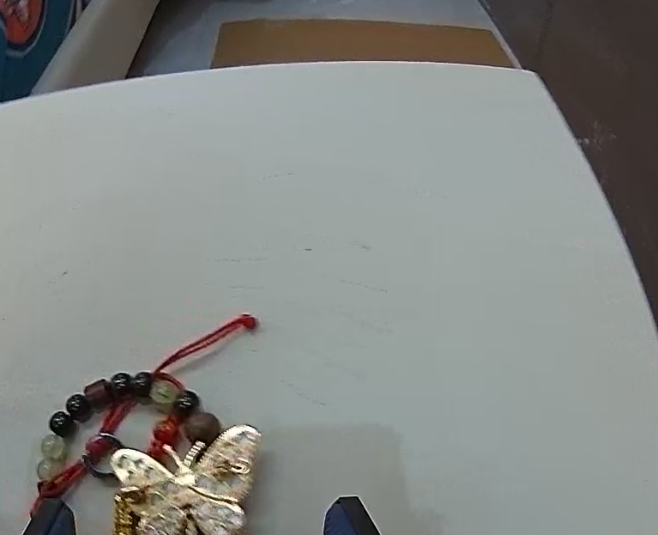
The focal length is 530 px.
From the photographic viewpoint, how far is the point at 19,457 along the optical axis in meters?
0.13

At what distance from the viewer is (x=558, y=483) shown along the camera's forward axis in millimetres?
132

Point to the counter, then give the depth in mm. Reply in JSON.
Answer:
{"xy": [360, 266], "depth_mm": 177}

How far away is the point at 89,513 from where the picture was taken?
124 millimetres

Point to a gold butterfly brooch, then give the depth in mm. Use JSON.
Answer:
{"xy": [193, 489], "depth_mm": 123}

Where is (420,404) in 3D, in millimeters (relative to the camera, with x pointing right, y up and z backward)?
(27, -38, -147)

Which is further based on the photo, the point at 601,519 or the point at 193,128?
the point at 193,128

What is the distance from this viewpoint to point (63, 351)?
0.16 m

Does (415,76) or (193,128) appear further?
(415,76)

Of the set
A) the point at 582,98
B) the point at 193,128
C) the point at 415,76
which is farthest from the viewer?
the point at 582,98

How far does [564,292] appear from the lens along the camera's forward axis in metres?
0.17

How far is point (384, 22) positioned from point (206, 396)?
4.260 ft

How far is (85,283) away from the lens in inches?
6.81

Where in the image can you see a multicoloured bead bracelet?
[98, 392]

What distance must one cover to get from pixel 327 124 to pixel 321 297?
9.2 cm

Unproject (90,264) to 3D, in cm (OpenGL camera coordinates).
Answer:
(-8.6, 0.3, -17.8)

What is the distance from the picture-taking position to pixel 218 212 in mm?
193

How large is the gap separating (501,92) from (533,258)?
10.5 centimetres

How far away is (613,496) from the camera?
0.13 metres

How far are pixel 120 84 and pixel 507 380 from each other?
23.2cm
